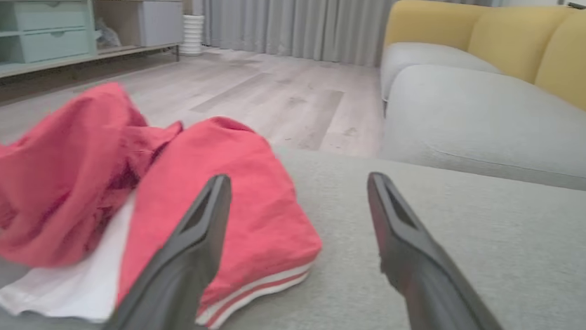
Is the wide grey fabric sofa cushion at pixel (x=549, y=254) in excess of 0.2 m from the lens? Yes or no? yes
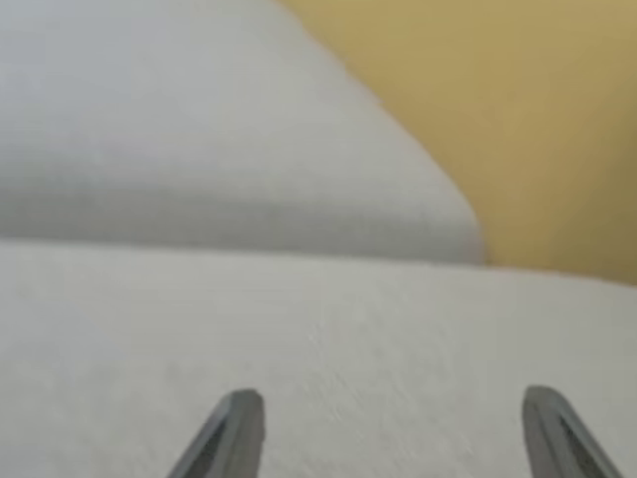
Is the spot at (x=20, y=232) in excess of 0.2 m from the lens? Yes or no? yes
